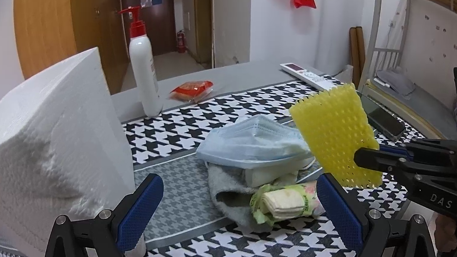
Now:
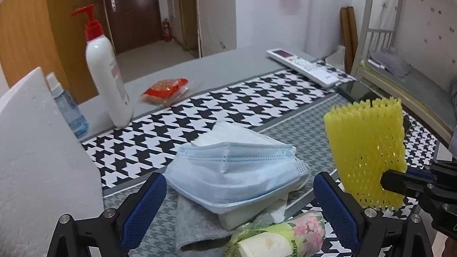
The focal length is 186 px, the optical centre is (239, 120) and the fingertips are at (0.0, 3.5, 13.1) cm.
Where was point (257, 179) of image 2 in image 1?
[277, 145]
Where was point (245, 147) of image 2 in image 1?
[269, 122]
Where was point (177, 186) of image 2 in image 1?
[211, 155]
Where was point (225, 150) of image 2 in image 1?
[256, 120]
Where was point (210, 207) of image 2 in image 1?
[242, 164]
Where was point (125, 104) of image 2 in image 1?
[157, 97]
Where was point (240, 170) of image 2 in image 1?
[265, 137]
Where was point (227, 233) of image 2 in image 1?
[252, 189]
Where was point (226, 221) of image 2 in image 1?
[252, 179]
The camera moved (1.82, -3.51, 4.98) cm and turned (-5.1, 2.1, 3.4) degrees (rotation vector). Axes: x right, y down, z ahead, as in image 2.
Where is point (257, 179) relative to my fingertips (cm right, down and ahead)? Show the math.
Same point in image 1: (277, 145)
Lens distortion: small
Corrected for the turn = (277, 145) rotated by (5.1, -2.1, -3.4) degrees = (271, 126)
Shift in y = 126 - 179 = -53 px
Pixels from centre = 126 - 120 = 6 px
Depth = (focal length * move down - pixels from centre * move ahead) / shift = (186 * (-3.51) - 6 * 4.98) / (-53) = (-652.86 - 29.88) / (-53) = -682.74 / (-53) = 12.9 cm
Right of the camera: about 1.3 cm
Down from the camera: about 4.3 cm
Offset = (right, down, depth) - fingertips = (1.3, 4.3, 12.9) - (0.0, 3.5, 13.1) = (1.3, 0.8, -0.2) cm
Between the fingers? yes
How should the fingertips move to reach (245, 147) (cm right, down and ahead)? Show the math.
Same point in image 1: (269, 122)
Lens distortion: small
Corrected for the turn = (269, 122) rotated by (5.1, -2.1, -3.4) degrees = (262, 104)
Shift in y = 104 - 147 = -43 px
Pixels from centre = 104 - 120 = -16 px
Depth = (focal length * move down - pixels from centre * move ahead) / shift = (186 * (-3.51) - (-16) * 4.98) / (-43) = (-652.86 - (-79.68)) / (-43) = -573.18 / (-43) = 13.3 cm
Right of the camera = (x - centre x) * depth / focal length = (245 - 239) * 13.3 / 186 = 0.4 cm
Down from the camera = (y - centre y) * depth / focal length = (147 - 120) * 13.3 / 186 = 1.9 cm
Offset = (right, down, depth) - fingertips = (0.4, 1.9, 13.3) - (0.0, 3.5, 13.1) = (0.4, -1.6, 0.2) cm
Between the fingers? maybe
